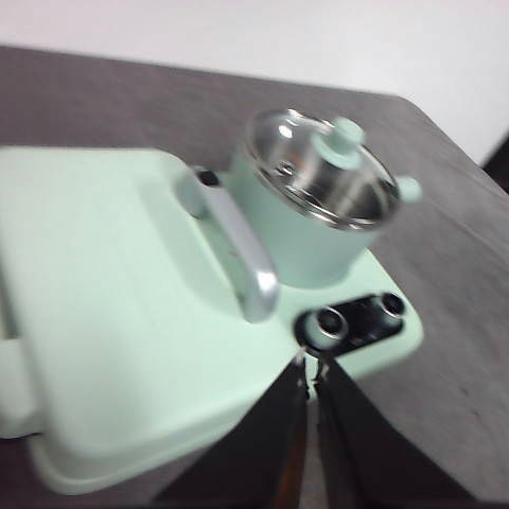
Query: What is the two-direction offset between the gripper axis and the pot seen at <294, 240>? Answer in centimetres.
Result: Left by 1.6cm and down by 5.9cm
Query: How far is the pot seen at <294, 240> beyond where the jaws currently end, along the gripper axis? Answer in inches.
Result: About 11.0in
